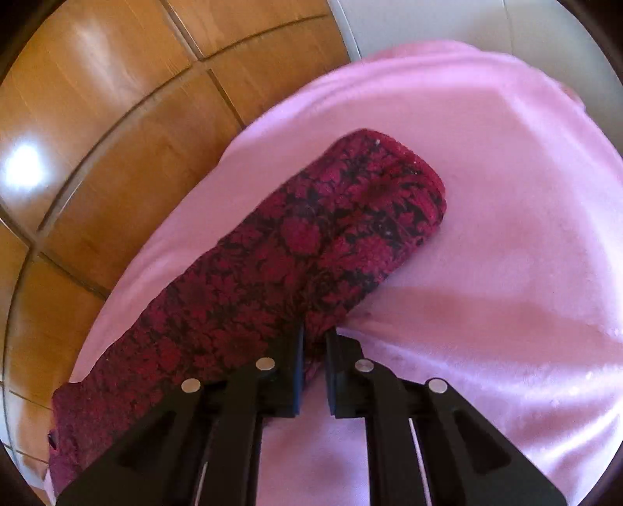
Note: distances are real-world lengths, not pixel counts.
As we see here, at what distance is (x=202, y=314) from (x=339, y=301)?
3.39 inches

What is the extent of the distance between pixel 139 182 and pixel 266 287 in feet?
1.042

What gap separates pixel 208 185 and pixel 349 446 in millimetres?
304

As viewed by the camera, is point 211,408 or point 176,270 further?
point 176,270

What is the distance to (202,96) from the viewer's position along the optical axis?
11.79 inches

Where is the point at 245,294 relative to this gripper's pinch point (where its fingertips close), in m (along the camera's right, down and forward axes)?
(-0.037, -0.016, 0.005)

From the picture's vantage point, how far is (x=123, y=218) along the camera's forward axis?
294 millimetres

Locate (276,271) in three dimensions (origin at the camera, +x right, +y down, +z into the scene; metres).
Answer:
(-0.018, 0.006, 0.134)

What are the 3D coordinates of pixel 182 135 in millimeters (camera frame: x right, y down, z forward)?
(-202, -199, 310)

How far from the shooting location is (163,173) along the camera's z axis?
1.042ft

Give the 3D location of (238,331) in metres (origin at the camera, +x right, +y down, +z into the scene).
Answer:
(-0.039, 0.040, 0.126)

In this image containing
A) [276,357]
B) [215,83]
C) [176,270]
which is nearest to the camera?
[276,357]

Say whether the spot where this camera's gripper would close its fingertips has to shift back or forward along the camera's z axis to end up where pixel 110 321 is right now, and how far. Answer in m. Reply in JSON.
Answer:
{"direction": "forward", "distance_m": 0.095}

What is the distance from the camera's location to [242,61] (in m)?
0.308

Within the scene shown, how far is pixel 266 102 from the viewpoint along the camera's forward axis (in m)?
0.383

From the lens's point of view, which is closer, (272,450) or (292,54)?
(272,450)

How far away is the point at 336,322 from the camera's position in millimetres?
105

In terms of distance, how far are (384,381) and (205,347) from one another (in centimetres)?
10.4

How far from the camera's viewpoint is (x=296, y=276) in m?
0.128

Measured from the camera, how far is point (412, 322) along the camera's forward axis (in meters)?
0.099

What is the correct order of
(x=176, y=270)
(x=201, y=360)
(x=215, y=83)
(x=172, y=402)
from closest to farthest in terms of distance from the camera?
(x=172, y=402)
(x=201, y=360)
(x=176, y=270)
(x=215, y=83)

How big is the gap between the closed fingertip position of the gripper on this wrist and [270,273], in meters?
0.037

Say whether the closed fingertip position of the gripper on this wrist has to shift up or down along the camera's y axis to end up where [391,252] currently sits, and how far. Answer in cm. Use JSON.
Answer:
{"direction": "up", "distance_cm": 4.0}

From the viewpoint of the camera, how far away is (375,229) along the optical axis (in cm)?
10.8

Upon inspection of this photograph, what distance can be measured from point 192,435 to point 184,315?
0.102m

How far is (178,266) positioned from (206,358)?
11.9cm

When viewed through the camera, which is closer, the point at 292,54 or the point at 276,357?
the point at 276,357
